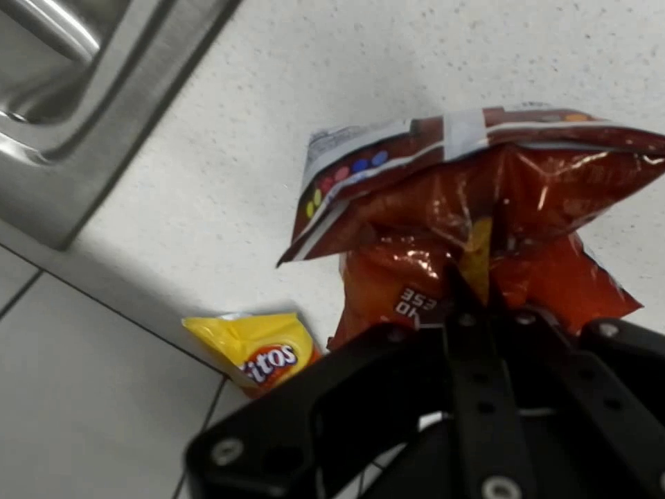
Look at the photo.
lens-to-spot at x=160, y=56 distance: 33.4 cm.
distant one of the spot at x=181, y=32, the spot at x=285, y=177: The spot at x=285, y=177.
farthest of the spot at x=143, y=269 and the spot at x=323, y=91: The spot at x=143, y=269.
range the spot at x=323, y=91 to the spot at x=285, y=177: 7.5 cm.
